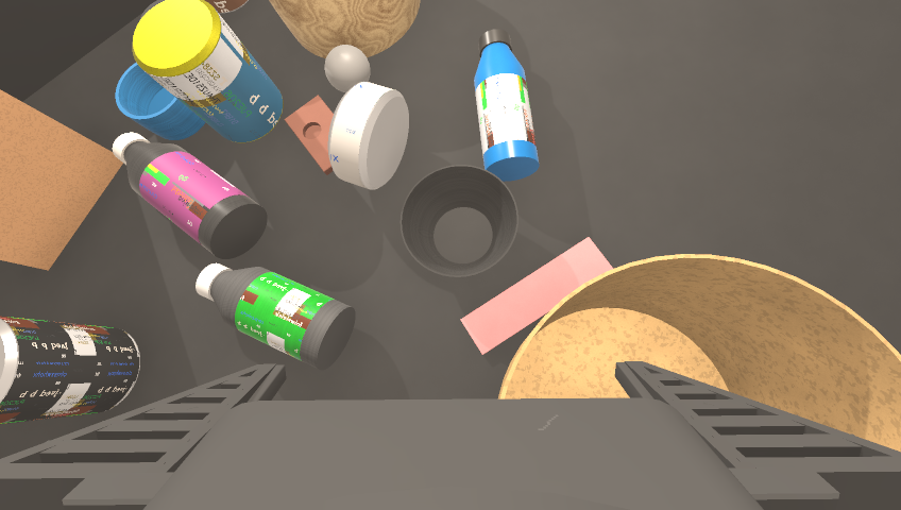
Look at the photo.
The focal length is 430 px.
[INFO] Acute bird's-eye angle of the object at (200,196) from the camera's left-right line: 36°
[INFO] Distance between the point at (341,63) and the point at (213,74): 10.8 centimetres
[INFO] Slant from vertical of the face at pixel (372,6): 1°
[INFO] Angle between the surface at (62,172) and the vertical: 0°
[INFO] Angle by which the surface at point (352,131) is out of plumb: 67°
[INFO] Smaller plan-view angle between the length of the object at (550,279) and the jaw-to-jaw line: 32°
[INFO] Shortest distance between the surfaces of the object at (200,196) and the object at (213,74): 3.2 centimetres
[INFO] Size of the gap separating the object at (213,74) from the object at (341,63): 5.3 centimetres
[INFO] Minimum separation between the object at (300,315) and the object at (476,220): 6.5 centimetres
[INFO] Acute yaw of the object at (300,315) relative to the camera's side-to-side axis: 24°
